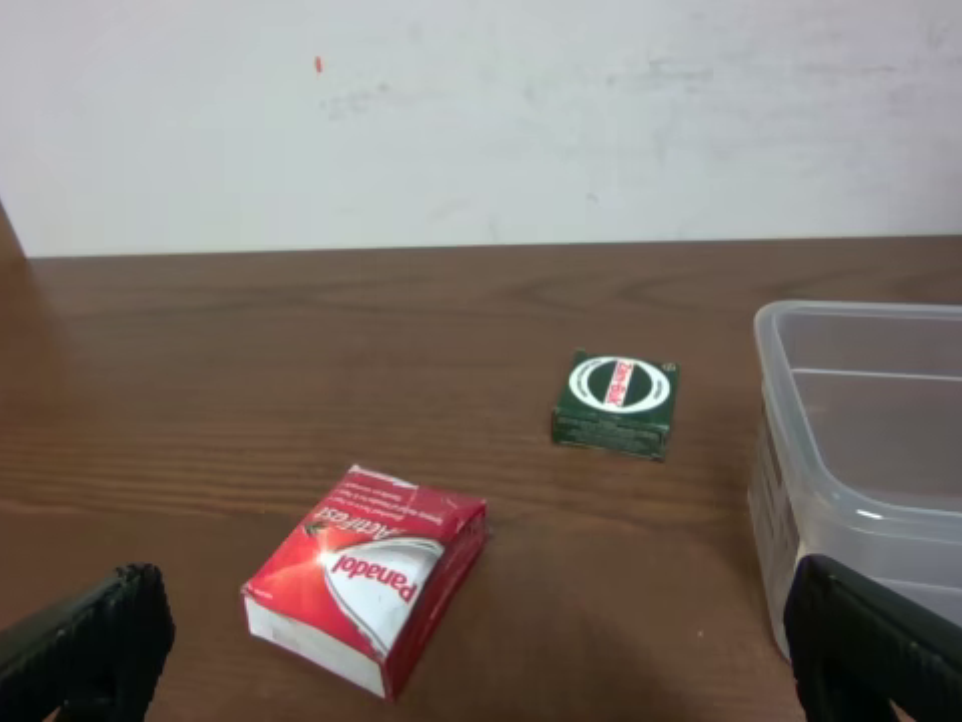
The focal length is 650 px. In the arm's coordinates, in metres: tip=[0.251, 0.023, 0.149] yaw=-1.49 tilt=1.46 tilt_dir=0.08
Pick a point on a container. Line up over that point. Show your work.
Container: pixel (926, 394)
Going straight down, the gripper lands: below the picture
Error right in the picture ≈ 0.214 m
Error up in the picture ≈ 0.186 m
Picture right, in the arm's axes = (cos(yaw), sin(yaw)) = (cos(-1.49), sin(-1.49)) = (0.081, -0.997)
Picture up, in the arm's axes = (-sin(yaw), cos(yaw)) = (0.997, 0.081)
Move = error right * picture right + error up * picture up = 0.214 * (0.081, -0.997) + 0.186 * (0.997, 0.081) = (0.203, -0.198) m
New position = tip + move = (0.251, 0.023) + (0.203, -0.198) = (0.454, -0.175) m
Length of the move = sqrt(0.203^2 + (-0.198)^2) = 0.284 m
Lined up before the move (within 0.02 m)? 0.284 >= 0.02, so no
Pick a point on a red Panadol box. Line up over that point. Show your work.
Red Panadol box: pixel (347, 594)
Going straight down, the gripper lands: below the picture
Error right in the picture ≈ -0.051 m
Error up in the picture ≈ 0.103 m
Picture right, in the arm's axes = (cos(yaw), sin(yaw)) = (cos(-1.49), sin(-1.49)) = (0.081, -0.997)
Picture up, in the arm's axes = (-sin(yaw), cos(yaw)) = (0.997, 0.081)
Move = error right * picture right + error up * picture up = -0.051 * (0.081, -0.997) + 0.103 * (0.997, 0.081) = (0.099, 0.059) m
New position = tip + move = (0.251, 0.023) + (0.099, 0.059) = (0.350, 0.082) m
Length of the move = sqrt(0.099^2 + 0.059^2) = 0.115 m
Lined up before the move (within 0.02 m)? 0.115 >= 0.02, so no
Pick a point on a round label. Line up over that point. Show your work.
Round label: pixel (620, 384)
Going straight down, the gripper lands: below the picture
Error right in the picture ≈ 0.083 m
Error up in the picture ≈ 0.243 m
Picture right, in the arm's axes = (cos(yaw), sin(yaw)) = (cos(-1.49), sin(-1.49)) = (0.081, -0.997)
Picture up, in the arm's axes = (-sin(yaw), cos(yaw)) = (0.997, 0.081)
Move = error right * picture right + error up * picture up = 0.083 * (0.081, -0.997) + 0.243 * (0.997, 0.081) = (0.249, -0.063) m
New position = tip + move = (0.251, 0.023) + (0.249, -0.063) = (0.500, -0.040) m
Length of the move = sqrt(0.249^2 + (-0.063)^2) = 0.257 m
Lined up before the move (within 0.02 m)? 0.257 >= 0.02, so no
